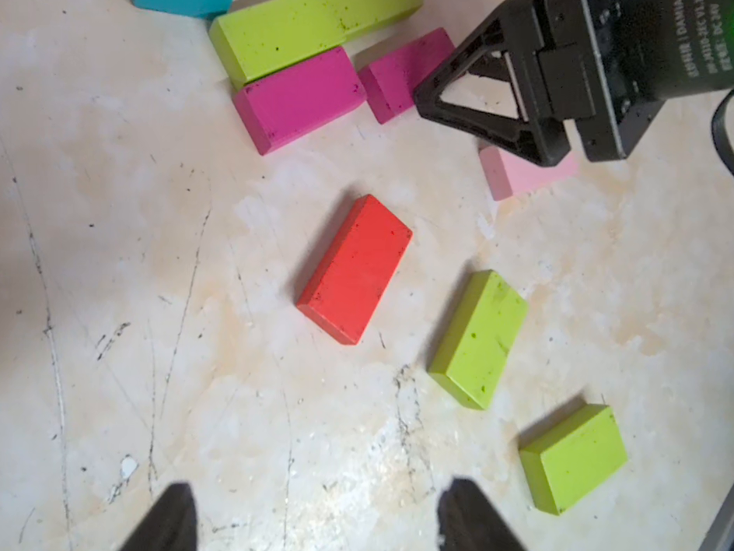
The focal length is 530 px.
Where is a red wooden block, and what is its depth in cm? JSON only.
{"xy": [347, 282], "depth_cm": 23.6}
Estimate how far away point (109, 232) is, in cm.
21.0
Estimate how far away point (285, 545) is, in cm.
21.6
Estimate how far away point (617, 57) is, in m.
0.192
